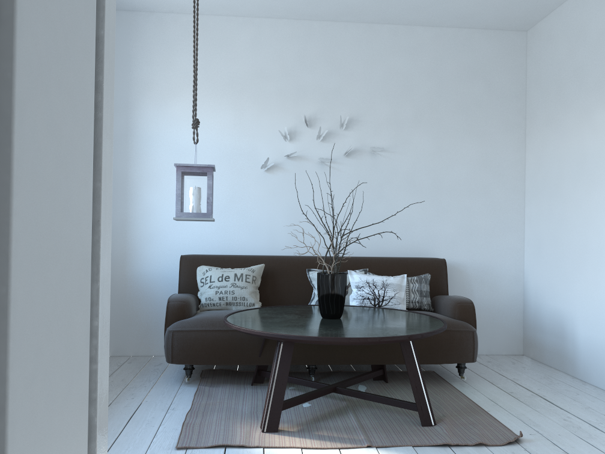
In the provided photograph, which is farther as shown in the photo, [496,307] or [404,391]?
[496,307]

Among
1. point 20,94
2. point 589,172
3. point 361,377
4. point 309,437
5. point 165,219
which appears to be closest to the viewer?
point 20,94

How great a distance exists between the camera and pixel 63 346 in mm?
555

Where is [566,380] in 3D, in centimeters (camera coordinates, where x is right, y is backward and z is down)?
(186, -373, 108)

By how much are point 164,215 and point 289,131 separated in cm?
125

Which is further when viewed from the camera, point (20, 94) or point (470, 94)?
point (470, 94)

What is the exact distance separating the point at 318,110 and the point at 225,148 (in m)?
0.84

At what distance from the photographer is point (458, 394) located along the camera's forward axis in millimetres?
3334

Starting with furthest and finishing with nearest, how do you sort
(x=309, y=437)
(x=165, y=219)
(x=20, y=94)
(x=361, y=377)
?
(x=165, y=219) → (x=361, y=377) → (x=309, y=437) → (x=20, y=94)

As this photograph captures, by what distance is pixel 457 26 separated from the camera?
4595 millimetres

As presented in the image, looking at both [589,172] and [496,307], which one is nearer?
[589,172]

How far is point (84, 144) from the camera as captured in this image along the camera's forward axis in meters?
0.61

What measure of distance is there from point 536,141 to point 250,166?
240 centimetres

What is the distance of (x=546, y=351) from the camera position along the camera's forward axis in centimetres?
423

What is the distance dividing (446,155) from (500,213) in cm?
69

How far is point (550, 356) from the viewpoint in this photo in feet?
13.7

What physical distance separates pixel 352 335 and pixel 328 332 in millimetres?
146

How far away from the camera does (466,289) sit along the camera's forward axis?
457cm

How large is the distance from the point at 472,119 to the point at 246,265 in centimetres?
231

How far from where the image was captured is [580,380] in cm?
374

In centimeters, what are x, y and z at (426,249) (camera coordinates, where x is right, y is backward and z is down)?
(106, -455, 19)

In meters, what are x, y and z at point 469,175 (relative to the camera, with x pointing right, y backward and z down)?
(1.44, -4.59, -0.44)

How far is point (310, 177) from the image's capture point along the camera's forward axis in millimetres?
4476
